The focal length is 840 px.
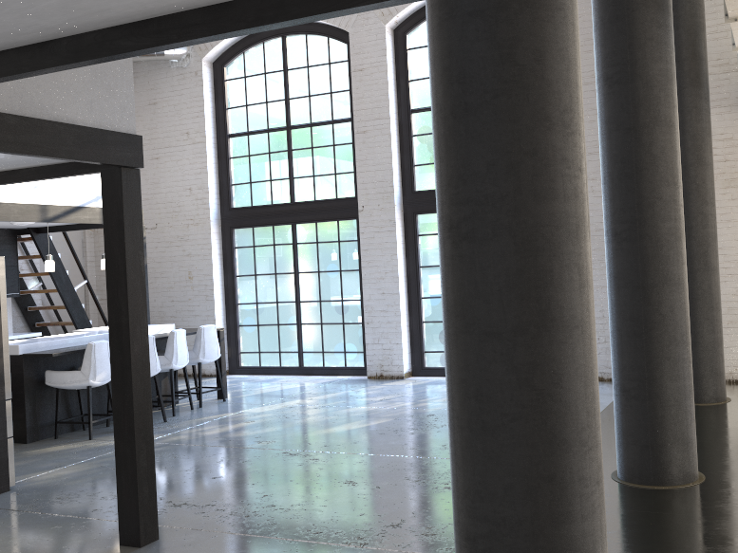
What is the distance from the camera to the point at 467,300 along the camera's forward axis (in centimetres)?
278

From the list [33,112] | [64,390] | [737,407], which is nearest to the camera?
[33,112]

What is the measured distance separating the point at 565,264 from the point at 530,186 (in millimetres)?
280

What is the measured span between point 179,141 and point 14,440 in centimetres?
577

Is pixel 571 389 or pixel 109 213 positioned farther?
pixel 109 213

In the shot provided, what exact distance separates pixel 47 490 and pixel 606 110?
4.88 meters

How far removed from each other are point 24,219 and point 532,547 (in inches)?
302

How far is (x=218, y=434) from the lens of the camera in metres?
8.14

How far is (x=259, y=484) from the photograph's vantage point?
6187mm

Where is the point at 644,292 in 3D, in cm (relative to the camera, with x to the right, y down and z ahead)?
(181, 11, 548)

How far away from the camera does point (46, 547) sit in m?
5.02

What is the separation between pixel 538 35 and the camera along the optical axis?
106 inches

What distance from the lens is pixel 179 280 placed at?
12857 millimetres

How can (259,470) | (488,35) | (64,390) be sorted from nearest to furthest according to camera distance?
1. (488,35)
2. (259,470)
3. (64,390)

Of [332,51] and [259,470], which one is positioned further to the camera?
[332,51]

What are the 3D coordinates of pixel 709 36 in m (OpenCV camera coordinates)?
(3.87, -2.72, 9.38)

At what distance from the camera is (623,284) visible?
5560 millimetres

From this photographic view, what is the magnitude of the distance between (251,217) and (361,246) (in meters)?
2.03

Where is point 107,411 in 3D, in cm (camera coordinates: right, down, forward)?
(-273, 141, 892)

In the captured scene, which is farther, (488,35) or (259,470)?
(259,470)

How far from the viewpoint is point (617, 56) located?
5.50 metres

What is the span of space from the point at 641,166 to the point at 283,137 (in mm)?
7623

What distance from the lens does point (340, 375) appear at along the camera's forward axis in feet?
39.3
